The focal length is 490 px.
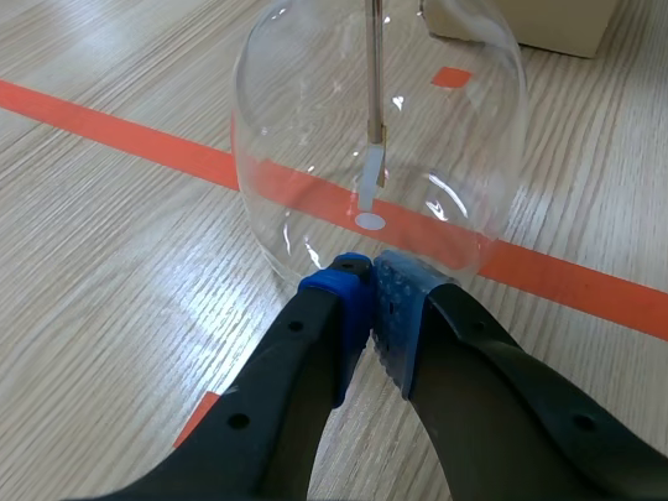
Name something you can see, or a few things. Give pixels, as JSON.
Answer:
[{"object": "thin rod", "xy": [374, 48]}]

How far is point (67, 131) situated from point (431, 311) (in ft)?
0.75

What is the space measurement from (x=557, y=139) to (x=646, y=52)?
9.9 centimetres

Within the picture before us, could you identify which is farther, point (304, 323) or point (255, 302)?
point (255, 302)

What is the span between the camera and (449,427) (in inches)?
4.35

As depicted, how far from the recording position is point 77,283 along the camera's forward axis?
0.626 feet

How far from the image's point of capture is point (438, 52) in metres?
0.28

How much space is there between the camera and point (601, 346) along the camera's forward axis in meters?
0.16

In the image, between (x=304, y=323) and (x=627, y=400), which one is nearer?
(x=304, y=323)

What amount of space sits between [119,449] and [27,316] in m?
0.07

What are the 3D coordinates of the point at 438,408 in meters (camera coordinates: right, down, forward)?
(0.025, 0.038, 0.115)

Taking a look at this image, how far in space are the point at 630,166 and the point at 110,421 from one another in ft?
0.76

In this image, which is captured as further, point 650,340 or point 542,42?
point 542,42

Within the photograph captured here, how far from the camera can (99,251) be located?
20.1 cm

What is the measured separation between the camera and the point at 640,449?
7.2 centimetres

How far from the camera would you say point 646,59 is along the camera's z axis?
26.4 centimetres

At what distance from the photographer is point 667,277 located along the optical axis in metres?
0.17

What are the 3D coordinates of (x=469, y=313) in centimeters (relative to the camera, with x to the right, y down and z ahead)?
(3.1, 1.4, 11.0)
